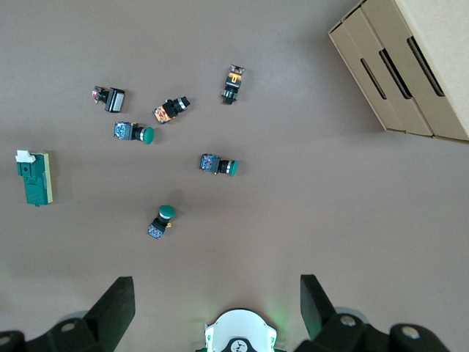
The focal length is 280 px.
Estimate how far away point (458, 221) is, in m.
0.659
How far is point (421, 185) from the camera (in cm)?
64.2
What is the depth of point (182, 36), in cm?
58.7
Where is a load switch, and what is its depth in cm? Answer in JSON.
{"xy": [34, 180], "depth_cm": 63.9}
